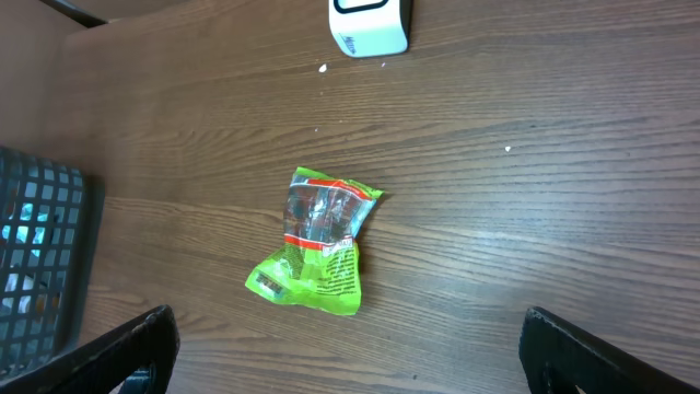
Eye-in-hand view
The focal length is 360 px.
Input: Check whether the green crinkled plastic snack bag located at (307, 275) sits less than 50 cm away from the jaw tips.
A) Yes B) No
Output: A
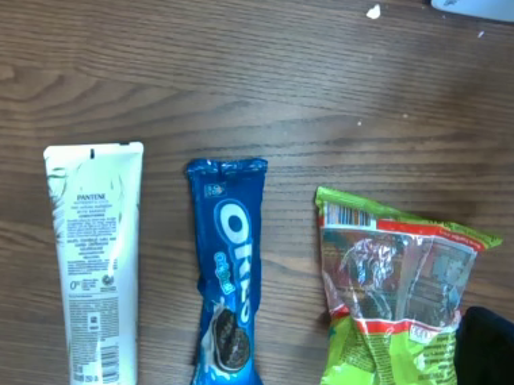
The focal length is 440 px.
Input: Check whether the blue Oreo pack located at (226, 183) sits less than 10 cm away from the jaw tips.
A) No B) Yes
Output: A
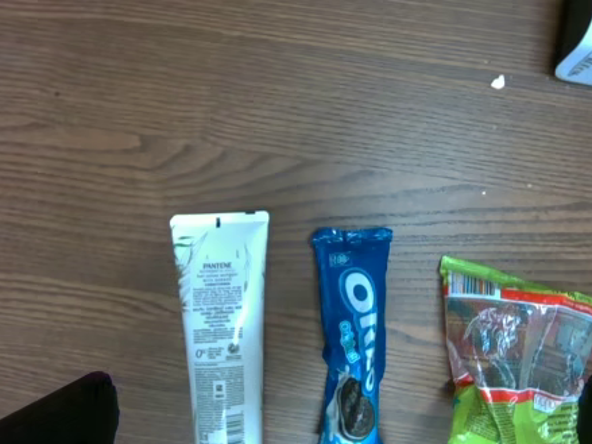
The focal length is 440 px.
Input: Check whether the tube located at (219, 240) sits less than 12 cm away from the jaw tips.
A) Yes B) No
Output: B
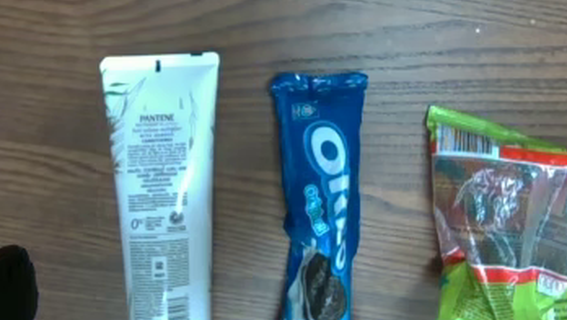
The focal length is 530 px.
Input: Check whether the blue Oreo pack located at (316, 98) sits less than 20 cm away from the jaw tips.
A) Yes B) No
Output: B
